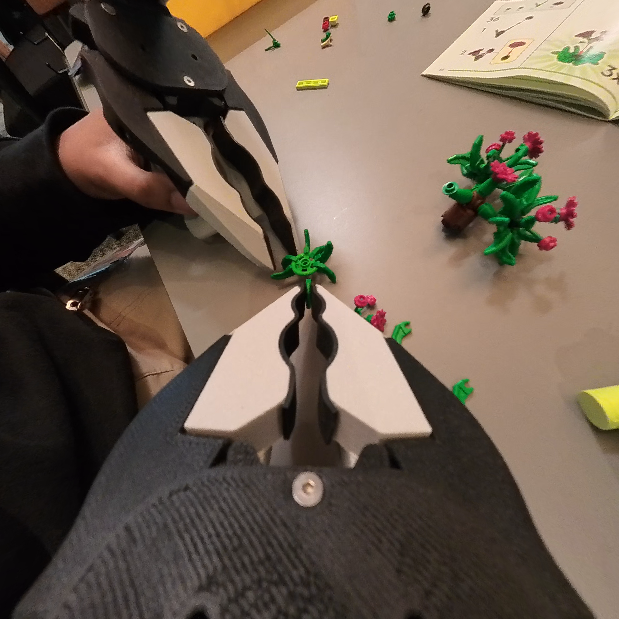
<question>quick check: pixel [561, 429] or pixel [108, 246] closer to cam?
(1) pixel [108, 246]
(2) pixel [561, 429]</question>
<answer>2</answer>
<question>Which is further off, pixel [266, 35] or pixel [558, 547]?
(1) pixel [558, 547]
(2) pixel [266, 35]</question>
<answer>2</answer>
<question>What's the distance to pixel [331, 323] from the camera position?
(1) 0.05 m
(2) 0.10 m</question>
<answer>2</answer>
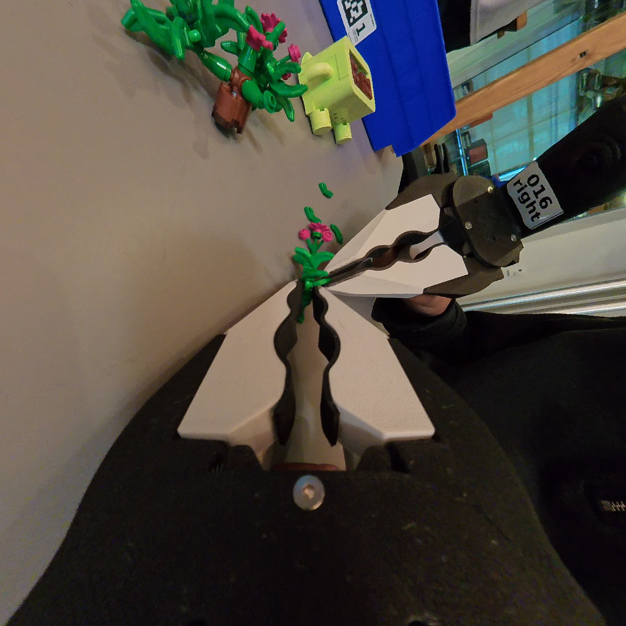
<question>quick check: pixel [610, 88] or pixel [132, 173] closer to cam?
(1) pixel [610, 88]
(2) pixel [132, 173]</question>
<answer>2</answer>
<question>Which is further off, pixel [231, 444] or pixel [600, 539]?
(1) pixel [231, 444]
(2) pixel [600, 539]</question>
<answer>2</answer>
<question>What's the distance to pixel [38, 491] from the camera position?
(1) 0.11 m
(2) 0.18 m
(3) 0.06 m</question>
<answer>3</answer>
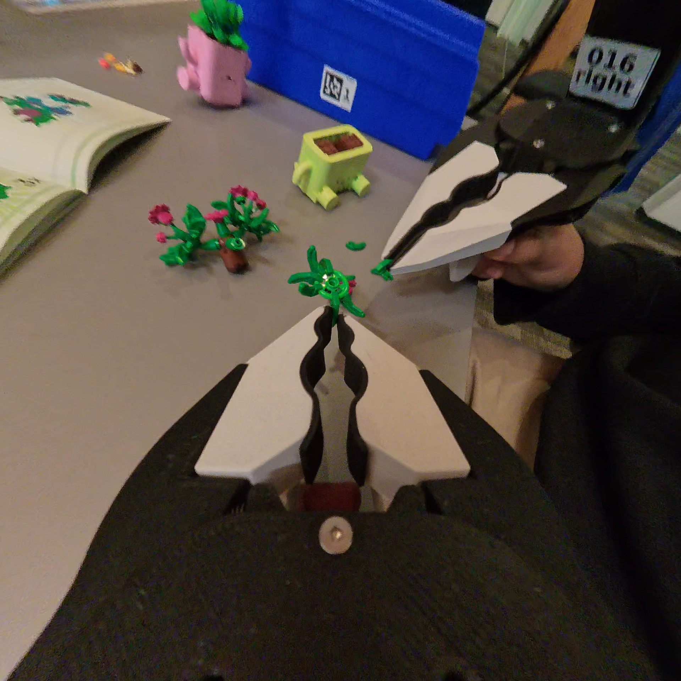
<question>quick check: pixel [465, 252] or pixel [200, 231] closer to cam?
(1) pixel [200, 231]
(2) pixel [465, 252]</question>
<answer>2</answer>
<question>Which is further off, pixel [535, 115] or pixel [584, 283]?
(1) pixel [584, 283]
(2) pixel [535, 115]</question>
<answer>1</answer>
<question>What's the distance to pixel [184, 322] from the camera position?
(1) 0.18 m
(2) 0.38 m</question>
<answer>1</answer>
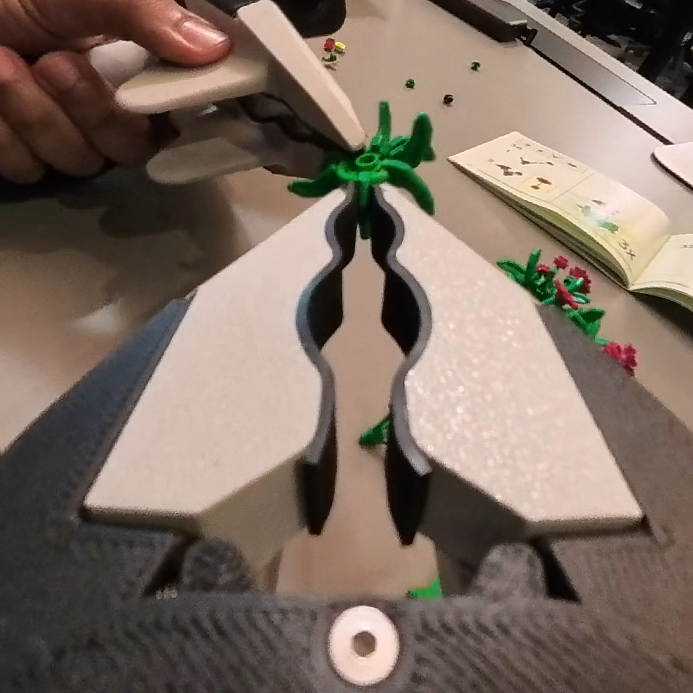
<question>quick check: pixel [678, 514] or pixel [575, 19] closer to cam?
(1) pixel [678, 514]
(2) pixel [575, 19]</question>
<answer>1</answer>
<question>Which is further off, pixel [410, 683] or pixel [402, 267]?
(1) pixel [410, 683]
(2) pixel [402, 267]</question>
<answer>2</answer>
<question>What's the distance to pixel [513, 522] from the camera position?
(1) 0.04 m
(2) 0.07 m</question>
<answer>2</answer>
